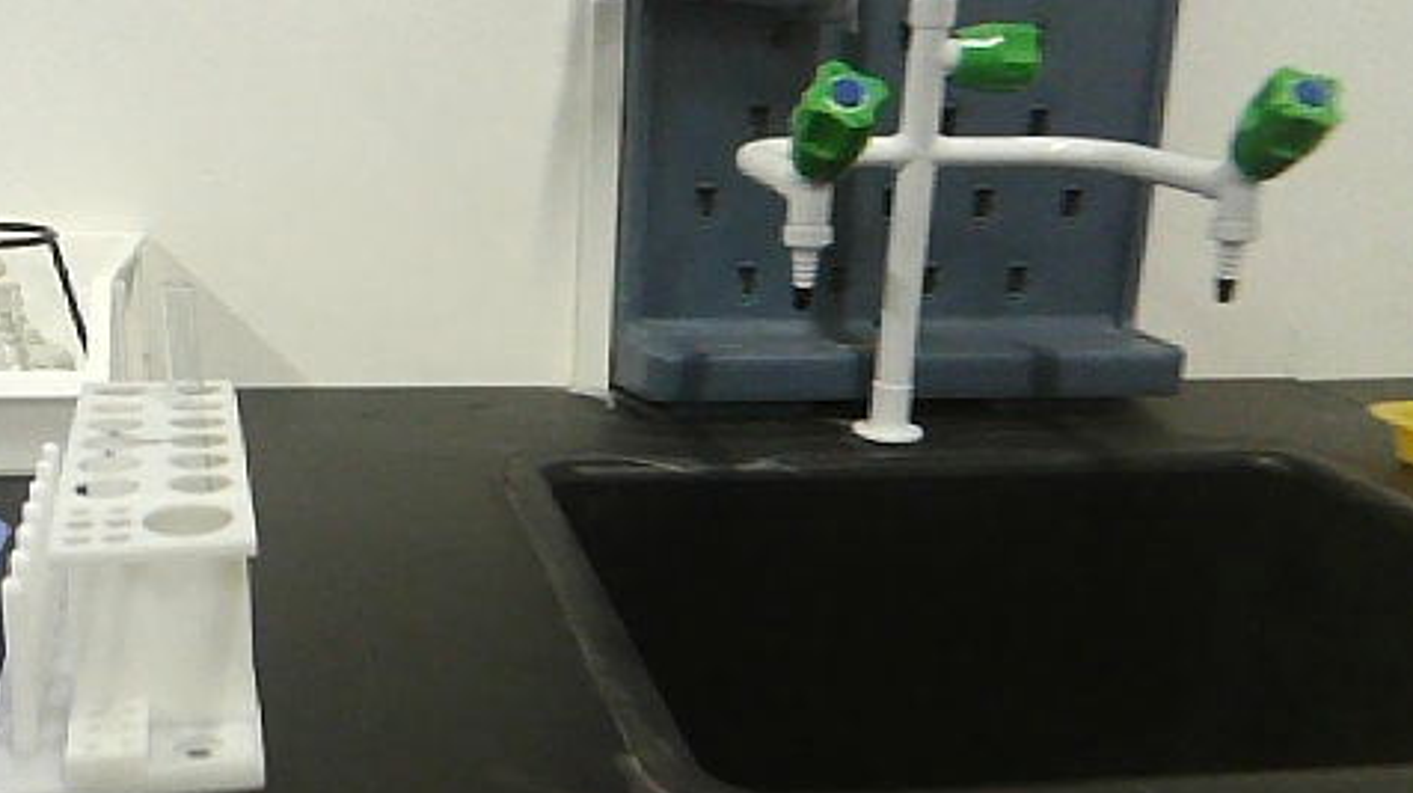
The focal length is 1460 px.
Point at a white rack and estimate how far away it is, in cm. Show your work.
Location: (126, 687)
Opposite edges: (4, 599), (247, 592)
Size in pixels = √((247 − 4)² + (599 − 592)²) = 243 px
Real size ≈ 8.5 cm
Depth = focal length × real size / size in pixels = 1460 × 8.5 / 243 = 51.1 cm
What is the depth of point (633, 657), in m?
0.639
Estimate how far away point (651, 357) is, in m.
1.008
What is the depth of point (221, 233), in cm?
105.1
